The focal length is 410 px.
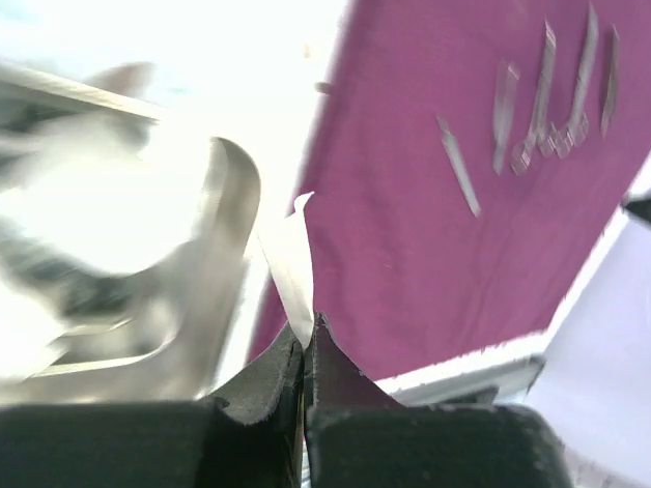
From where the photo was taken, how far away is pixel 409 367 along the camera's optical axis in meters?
0.443

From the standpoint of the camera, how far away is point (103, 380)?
22.5cm

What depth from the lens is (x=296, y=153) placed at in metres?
0.235

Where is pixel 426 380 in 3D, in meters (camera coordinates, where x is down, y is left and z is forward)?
(0.172, -0.127, 0.502)

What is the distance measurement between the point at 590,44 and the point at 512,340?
0.424m

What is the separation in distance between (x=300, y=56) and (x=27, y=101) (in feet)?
0.399

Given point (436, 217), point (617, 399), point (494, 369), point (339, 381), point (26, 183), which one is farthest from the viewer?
point (617, 399)

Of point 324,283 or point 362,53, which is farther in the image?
point 324,283

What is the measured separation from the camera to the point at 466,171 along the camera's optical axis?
13.31 inches

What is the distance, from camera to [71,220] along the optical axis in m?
0.165

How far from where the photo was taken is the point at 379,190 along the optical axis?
28.4 cm

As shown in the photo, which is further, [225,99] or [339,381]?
[225,99]

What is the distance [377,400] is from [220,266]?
0.182 meters

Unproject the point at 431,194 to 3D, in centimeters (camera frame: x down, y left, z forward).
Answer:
(-4.0, -8.5, 32.3)

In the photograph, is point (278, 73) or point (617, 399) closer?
point (278, 73)

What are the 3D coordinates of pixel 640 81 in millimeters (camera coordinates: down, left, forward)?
(-185, -358, 452)

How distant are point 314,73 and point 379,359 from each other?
0.279 metres

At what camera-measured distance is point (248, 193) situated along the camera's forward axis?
0.228 meters

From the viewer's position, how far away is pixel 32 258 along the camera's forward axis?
177 millimetres

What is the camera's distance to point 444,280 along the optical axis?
1.310ft

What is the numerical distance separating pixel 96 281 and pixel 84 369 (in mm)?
54

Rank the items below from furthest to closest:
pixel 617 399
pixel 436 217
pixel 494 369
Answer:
pixel 617 399 > pixel 494 369 > pixel 436 217

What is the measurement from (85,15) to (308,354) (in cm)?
15.1
